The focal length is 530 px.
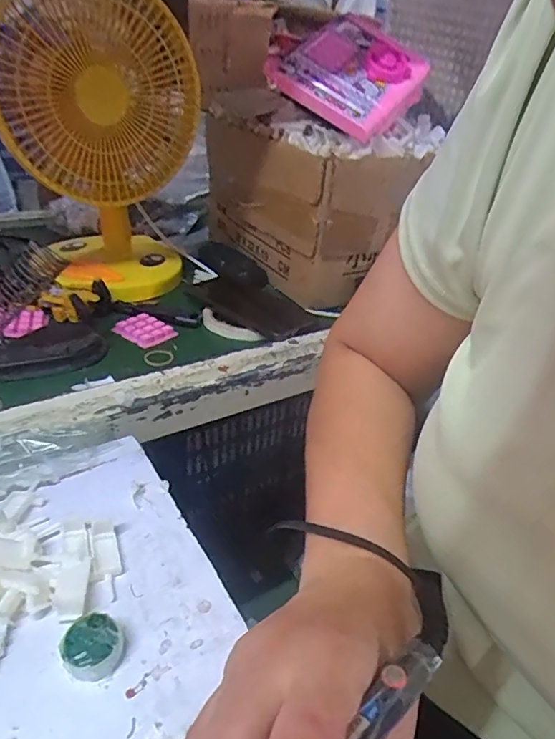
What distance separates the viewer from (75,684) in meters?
0.281

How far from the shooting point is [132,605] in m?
0.324

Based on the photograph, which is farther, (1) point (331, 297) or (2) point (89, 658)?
(1) point (331, 297)

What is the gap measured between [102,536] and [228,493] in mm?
740

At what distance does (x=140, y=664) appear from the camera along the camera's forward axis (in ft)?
0.964

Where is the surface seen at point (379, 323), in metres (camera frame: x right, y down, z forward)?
(0.072, -0.032, 0.376)

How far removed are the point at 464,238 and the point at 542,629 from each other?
190 millimetres

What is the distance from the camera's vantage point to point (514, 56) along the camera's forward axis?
0.813 ft

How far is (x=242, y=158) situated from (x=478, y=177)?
596 millimetres

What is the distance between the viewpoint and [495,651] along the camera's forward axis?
0.934ft

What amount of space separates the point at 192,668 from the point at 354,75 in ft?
2.020

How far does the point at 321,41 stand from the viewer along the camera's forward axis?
650 mm

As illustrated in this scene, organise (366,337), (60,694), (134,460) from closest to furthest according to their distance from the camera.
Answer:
(60,694) < (366,337) < (134,460)

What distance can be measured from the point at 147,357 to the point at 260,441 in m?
0.571

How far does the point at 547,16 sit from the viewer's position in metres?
0.229

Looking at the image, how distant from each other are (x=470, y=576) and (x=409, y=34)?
1.118 m

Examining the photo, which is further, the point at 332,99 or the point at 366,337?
the point at 332,99

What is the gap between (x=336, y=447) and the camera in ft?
1.105

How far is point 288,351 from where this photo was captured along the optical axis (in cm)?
58.0

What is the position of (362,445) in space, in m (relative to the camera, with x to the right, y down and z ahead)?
(0.054, 0.048, 0.332)

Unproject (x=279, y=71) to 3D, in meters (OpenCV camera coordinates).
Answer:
(0.003, -0.326, 0.615)

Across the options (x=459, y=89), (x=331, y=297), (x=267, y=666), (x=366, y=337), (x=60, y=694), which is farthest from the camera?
(x=459, y=89)

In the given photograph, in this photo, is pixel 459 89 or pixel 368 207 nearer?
pixel 368 207
